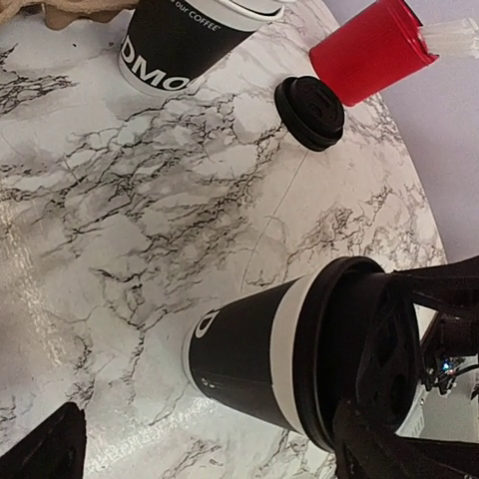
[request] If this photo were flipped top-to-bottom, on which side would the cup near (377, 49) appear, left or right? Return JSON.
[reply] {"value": "right"}
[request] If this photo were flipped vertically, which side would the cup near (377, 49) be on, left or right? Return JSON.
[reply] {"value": "right"}
